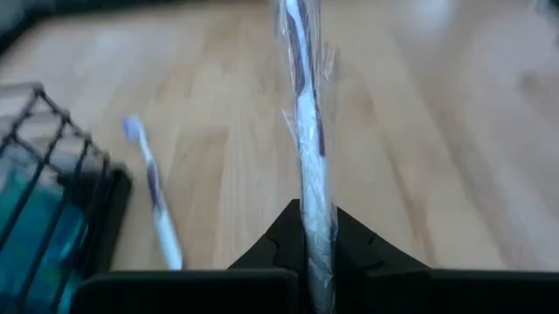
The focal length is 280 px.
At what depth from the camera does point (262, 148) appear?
25.3cm

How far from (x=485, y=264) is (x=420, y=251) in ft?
0.124

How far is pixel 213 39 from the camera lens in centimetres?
38.2

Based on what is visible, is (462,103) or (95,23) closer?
(462,103)

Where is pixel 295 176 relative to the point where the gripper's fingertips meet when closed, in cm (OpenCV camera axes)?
(0.1, -0.5, 12.2)

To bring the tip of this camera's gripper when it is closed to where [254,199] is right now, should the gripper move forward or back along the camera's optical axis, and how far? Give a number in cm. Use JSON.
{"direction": "forward", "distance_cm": 11.3}

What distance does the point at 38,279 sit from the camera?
0.503 ft

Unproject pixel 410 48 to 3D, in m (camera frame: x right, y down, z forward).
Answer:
(0.147, -0.127, 0.320)

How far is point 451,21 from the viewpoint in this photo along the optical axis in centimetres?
34.6

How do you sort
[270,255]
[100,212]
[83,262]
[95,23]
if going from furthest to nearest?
1. [95,23]
2. [100,212]
3. [83,262]
4. [270,255]

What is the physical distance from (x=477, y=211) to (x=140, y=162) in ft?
0.910

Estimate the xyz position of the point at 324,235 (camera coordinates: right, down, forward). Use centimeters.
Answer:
(1.3, 2.3, 8.5)

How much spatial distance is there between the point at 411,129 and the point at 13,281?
0.930 ft

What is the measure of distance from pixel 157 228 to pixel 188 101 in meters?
0.149

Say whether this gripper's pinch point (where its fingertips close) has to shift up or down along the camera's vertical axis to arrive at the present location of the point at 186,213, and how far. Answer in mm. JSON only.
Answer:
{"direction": "down", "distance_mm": 23}

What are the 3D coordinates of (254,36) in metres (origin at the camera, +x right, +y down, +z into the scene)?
(-0.036, -0.165, 0.375)

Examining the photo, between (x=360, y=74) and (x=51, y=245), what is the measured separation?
0.971 ft

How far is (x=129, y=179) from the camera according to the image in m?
0.240

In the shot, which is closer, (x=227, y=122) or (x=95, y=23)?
(x=227, y=122)

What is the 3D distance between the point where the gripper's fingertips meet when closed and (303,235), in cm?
3.5

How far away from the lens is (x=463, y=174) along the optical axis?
215 millimetres

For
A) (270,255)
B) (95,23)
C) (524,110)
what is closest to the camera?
(270,255)

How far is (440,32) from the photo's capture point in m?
0.333

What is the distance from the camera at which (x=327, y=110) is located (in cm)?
27.2

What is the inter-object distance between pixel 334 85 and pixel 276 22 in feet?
0.532

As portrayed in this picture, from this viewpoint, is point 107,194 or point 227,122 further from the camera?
point 227,122

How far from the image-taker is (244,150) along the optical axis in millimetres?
255
